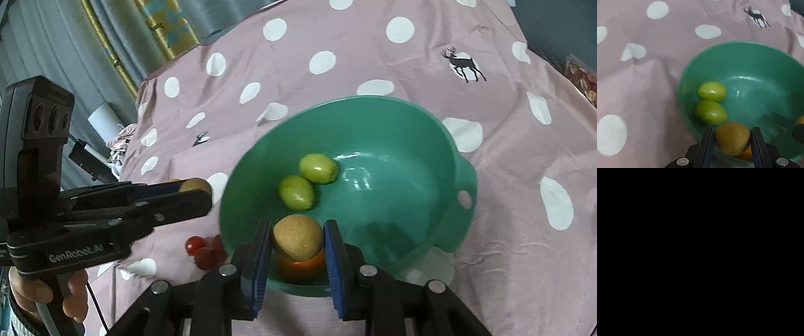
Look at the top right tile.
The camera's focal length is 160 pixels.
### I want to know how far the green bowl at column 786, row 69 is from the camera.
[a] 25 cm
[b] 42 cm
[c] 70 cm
a

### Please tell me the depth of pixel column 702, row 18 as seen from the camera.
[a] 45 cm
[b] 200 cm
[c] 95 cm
a

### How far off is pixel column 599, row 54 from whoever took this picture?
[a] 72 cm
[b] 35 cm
b

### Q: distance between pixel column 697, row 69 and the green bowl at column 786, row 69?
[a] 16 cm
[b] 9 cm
a

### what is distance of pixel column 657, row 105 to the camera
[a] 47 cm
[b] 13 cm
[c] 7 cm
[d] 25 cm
d

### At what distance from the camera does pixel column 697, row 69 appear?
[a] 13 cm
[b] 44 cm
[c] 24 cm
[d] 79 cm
c

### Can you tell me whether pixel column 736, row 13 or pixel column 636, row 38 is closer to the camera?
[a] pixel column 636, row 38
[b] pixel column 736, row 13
a

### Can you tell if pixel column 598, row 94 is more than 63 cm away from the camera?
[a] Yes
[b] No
b

